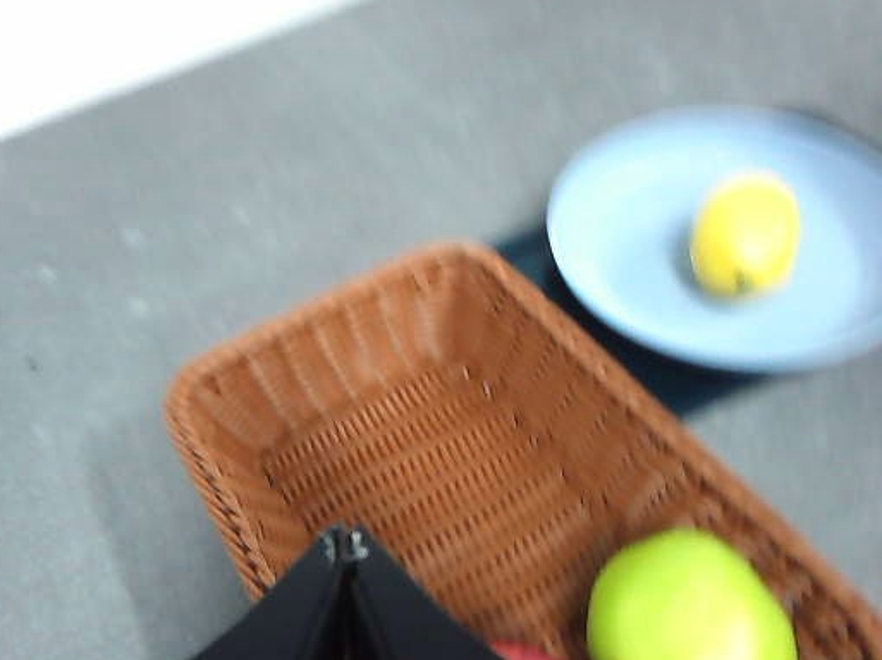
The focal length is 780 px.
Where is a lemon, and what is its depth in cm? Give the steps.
Position in the image: (747, 231)
Opposite edges: (746, 172), (746, 294)
Size in the image = 294 - 172 = 122 px
Actual size: about 6.9 cm
Depth = focal length * actual size / size in the image = 780 * 6.9 / 122 = 44.1 cm
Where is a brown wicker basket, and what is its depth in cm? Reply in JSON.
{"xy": [428, 406], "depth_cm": 43.0}
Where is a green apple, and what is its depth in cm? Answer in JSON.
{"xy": [685, 624], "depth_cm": 26.8}
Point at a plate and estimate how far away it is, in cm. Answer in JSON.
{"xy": [628, 196], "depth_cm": 50.1}
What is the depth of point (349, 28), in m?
0.697
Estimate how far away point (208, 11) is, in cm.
68.6
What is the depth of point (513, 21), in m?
0.662
